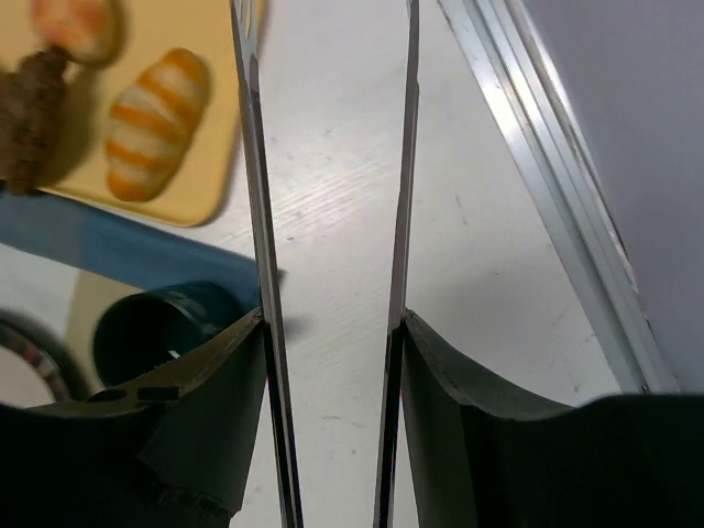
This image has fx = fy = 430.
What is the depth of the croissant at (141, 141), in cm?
34.5
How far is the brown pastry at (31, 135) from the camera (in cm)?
33.6
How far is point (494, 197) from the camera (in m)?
0.344
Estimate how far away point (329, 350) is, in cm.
37.4
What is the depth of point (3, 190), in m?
0.382
